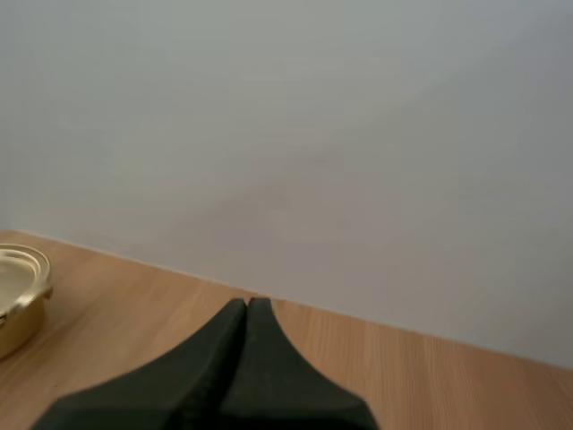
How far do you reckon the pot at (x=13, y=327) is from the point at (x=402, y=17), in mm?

526

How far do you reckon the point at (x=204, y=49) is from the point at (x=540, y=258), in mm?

471

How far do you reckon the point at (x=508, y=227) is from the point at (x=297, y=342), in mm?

294

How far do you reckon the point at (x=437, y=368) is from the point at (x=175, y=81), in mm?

487

